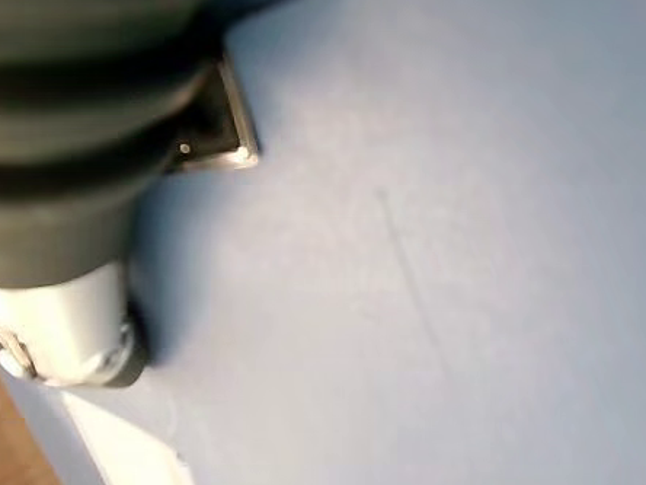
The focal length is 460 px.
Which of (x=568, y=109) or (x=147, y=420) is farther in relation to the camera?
(x=147, y=420)

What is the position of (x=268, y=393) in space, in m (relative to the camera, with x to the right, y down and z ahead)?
(-0.014, 0.039, 0.115)

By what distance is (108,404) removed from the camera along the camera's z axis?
175mm

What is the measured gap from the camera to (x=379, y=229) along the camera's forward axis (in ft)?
0.267

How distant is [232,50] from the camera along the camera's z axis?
8.3 cm

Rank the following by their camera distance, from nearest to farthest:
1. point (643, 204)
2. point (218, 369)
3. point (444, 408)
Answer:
1. point (643, 204)
2. point (444, 408)
3. point (218, 369)

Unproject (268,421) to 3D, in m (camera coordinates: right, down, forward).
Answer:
(-0.015, 0.048, 0.119)

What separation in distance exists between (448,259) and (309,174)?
0.094 ft

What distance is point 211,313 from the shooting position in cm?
11.5

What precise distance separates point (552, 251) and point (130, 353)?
0.364 feet

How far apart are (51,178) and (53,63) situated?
0.019 metres

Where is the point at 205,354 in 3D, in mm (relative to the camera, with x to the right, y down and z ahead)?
(-33, 31, 123)

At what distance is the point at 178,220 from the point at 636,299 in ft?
0.290

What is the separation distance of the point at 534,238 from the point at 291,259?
4.4 cm

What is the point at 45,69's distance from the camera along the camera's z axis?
0.062m

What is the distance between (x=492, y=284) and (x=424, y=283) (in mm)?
11

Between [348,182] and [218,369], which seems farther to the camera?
[218,369]

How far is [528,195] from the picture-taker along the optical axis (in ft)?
0.223

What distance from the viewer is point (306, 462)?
0.117m

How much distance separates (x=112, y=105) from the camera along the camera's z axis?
68 mm

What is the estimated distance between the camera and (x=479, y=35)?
6.4 cm

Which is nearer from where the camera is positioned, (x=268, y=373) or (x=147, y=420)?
(x=268, y=373)

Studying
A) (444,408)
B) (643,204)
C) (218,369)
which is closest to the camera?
(643,204)
